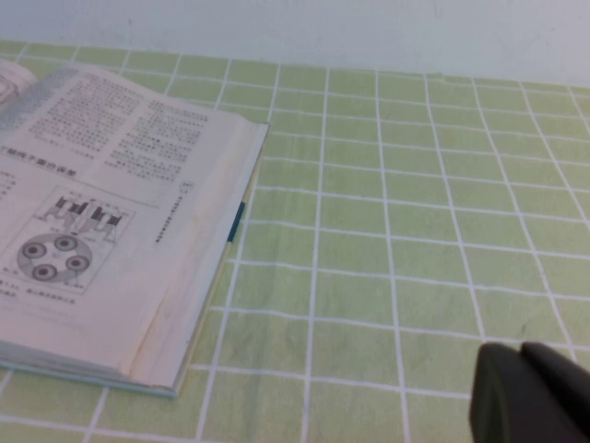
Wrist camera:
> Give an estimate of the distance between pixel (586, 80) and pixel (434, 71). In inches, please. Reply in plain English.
The 3D distance between pixel (586, 80) and pixel (434, 71) comes to 6 in.
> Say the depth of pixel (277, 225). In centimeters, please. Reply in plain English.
Looking through the camera, pixel (277, 225) is about 38 cm away.
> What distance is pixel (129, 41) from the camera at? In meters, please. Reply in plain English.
The camera sees pixel (129, 41) at a depth of 0.56 m.
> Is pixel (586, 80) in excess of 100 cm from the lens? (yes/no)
no
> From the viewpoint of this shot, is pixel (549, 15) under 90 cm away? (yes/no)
yes
